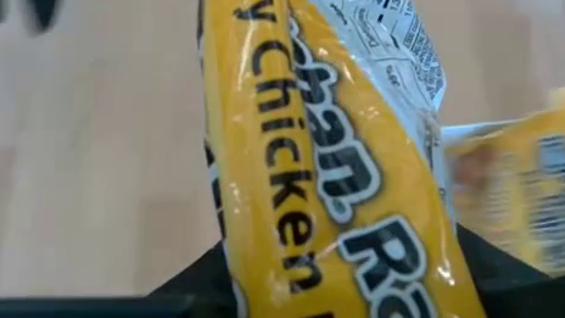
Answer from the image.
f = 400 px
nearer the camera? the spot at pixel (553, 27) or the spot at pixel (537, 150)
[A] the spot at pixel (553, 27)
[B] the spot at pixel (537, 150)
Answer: [B] the spot at pixel (537, 150)
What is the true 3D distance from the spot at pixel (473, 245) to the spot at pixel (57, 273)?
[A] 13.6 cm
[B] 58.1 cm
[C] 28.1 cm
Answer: [C] 28.1 cm
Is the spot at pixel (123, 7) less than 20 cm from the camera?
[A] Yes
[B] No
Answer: [B] No
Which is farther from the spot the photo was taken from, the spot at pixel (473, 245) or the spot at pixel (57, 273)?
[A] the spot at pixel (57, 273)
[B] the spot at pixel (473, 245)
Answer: [A] the spot at pixel (57, 273)
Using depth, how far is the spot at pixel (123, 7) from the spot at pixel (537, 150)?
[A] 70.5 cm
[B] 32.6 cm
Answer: [B] 32.6 cm
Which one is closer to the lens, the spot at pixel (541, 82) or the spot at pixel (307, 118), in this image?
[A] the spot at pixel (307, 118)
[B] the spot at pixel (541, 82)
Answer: [A] the spot at pixel (307, 118)
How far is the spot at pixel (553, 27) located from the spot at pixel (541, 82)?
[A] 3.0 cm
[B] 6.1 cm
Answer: [B] 6.1 cm
